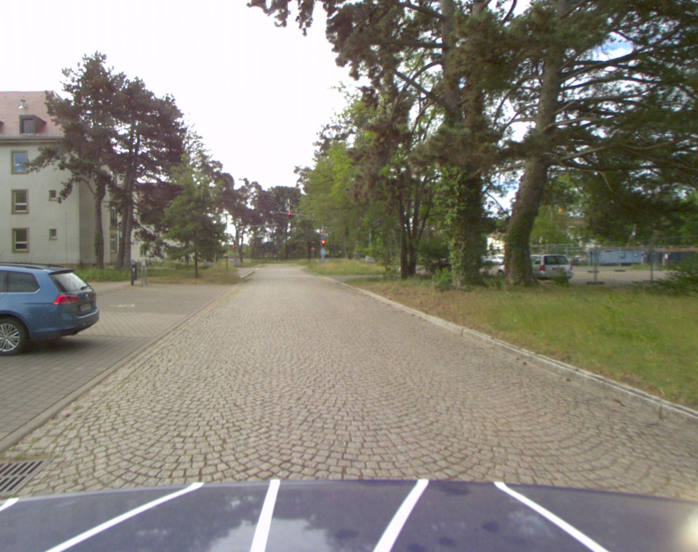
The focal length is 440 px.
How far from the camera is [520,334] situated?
27.5 feet

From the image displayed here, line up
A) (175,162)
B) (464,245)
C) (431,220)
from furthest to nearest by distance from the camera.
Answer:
1. (175,162)
2. (431,220)
3. (464,245)

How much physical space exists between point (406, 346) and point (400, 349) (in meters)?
0.32

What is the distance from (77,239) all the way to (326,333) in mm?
34850

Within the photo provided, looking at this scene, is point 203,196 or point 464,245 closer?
point 464,245

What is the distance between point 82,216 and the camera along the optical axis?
35325 mm

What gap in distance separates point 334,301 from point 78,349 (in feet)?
32.7

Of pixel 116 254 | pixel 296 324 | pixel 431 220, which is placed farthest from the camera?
pixel 116 254

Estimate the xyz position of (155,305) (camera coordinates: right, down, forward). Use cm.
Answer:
(-702, 106, 1475)

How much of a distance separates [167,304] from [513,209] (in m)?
13.9

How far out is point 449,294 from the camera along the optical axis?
15058 millimetres

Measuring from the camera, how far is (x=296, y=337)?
902 cm

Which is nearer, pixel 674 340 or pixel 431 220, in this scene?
pixel 674 340

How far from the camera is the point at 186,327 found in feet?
34.5

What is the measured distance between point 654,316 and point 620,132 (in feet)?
17.2

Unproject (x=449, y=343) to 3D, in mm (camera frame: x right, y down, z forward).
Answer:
(1884, 1338, 9242)

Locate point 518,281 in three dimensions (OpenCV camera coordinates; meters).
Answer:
(5.36, 0.17, 15.59)

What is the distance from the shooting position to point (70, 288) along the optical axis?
6.99 meters

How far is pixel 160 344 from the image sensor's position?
27.7ft

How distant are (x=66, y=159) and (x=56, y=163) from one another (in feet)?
15.4

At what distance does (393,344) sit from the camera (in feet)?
28.2

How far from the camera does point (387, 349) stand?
26.9 feet

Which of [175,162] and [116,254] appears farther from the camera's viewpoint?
[116,254]
